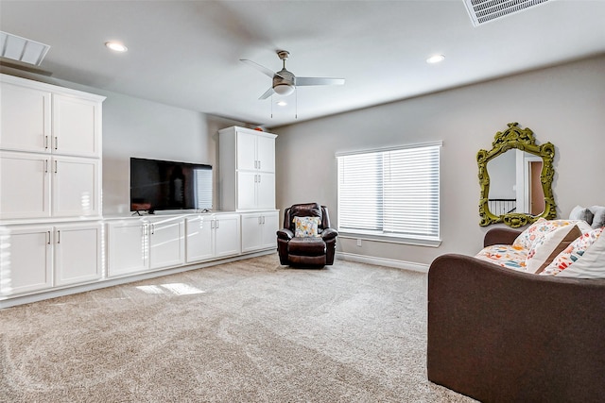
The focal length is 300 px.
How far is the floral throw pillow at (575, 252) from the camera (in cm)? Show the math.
Opposite edges: (540, 274), (604, 274)
Real size: about 34.0 cm
Size in pixels = 604 - 540 = 64 px
Distance from the camera = focal length * real size / size in pixels = 300 * 34.0 / 64 = 159.4 cm
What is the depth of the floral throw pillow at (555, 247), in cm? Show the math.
Opposite edges: (526, 270), (575, 224)
Real size: about 41.2 cm
Size in pixels = sqrt((575 - 526)^2 + (270 - 224)^2) = 67 px
Distance from the camera = focal length * real size / size in pixels = 300 * 41.2 / 67 = 184.5 cm
